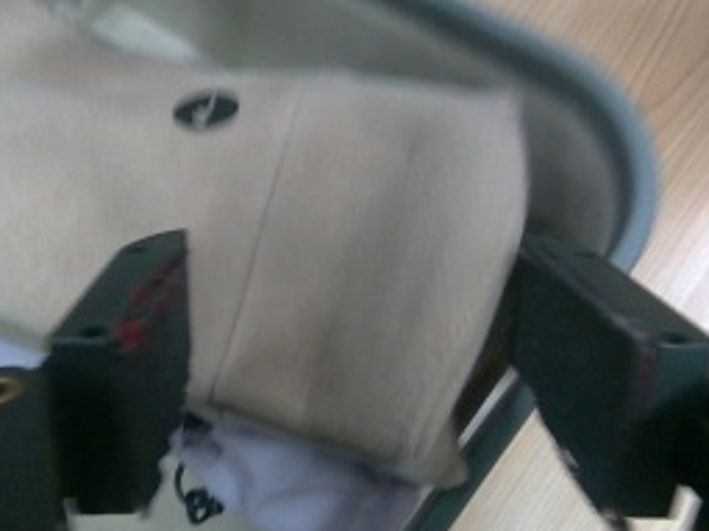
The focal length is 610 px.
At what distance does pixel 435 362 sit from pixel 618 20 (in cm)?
21.8

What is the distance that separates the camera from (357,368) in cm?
10.3

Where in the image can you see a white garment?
[290,496]

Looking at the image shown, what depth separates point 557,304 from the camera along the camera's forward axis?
0.301 feet

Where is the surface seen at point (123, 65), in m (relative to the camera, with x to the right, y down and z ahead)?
(-0.066, -0.057, 0.165)

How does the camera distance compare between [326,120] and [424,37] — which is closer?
[326,120]

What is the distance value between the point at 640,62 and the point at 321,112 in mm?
172

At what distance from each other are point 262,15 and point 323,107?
8.0 centimetres

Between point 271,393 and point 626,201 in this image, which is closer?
point 271,393

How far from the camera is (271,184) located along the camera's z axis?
131 mm

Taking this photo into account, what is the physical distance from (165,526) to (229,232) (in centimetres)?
11.9

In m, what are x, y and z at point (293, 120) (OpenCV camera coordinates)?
(-0.014, -0.033, 0.136)

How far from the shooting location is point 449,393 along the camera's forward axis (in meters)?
0.099

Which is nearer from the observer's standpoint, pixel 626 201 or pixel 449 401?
pixel 449 401

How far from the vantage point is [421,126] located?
123 millimetres

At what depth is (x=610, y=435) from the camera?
0.078m

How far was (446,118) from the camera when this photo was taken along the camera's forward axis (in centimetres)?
12.0

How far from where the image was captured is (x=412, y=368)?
99 mm
